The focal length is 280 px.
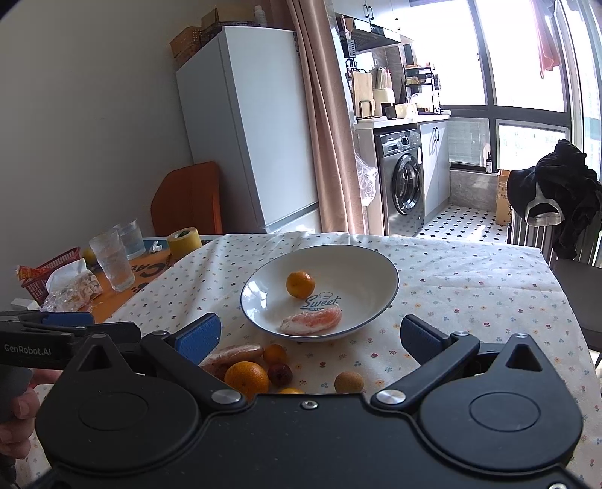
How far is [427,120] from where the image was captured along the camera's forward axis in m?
1.958

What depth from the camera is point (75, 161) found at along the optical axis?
919 mm

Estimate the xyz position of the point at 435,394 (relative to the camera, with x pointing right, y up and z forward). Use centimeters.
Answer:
(2.9, -3.4, 5.4)

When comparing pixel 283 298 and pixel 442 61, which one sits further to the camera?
pixel 442 61

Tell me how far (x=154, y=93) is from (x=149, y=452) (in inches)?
61.76

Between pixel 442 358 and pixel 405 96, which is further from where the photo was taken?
pixel 405 96

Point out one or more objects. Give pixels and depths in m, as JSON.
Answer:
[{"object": "brownish round fruit", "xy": [348, 381], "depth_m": 0.236}]

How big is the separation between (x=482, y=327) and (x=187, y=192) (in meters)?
1.265

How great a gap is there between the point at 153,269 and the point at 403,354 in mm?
563

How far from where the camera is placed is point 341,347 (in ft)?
0.996

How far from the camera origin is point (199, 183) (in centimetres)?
117.8

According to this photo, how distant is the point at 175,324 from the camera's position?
1.246 ft

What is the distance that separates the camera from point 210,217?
1127 millimetres

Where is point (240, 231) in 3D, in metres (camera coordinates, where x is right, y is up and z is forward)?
(-0.309, 0.079, 1.249)

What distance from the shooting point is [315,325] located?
1.029ft

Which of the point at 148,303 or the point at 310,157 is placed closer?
the point at 148,303

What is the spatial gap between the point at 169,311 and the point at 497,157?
278.7 centimetres

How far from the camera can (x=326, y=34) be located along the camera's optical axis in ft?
3.468
